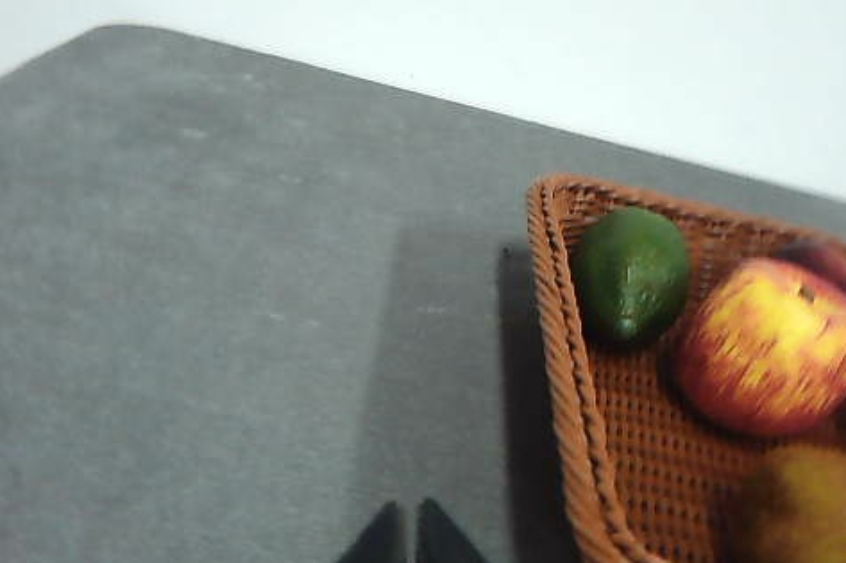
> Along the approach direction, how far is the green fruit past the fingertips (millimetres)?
245
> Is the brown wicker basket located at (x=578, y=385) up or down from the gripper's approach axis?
down
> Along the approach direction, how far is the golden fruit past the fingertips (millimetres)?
107
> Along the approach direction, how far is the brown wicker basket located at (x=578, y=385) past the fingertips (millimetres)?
147
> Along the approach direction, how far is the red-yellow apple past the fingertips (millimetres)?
191
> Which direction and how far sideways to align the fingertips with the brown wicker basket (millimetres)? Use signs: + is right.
55
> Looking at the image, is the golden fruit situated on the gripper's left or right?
right
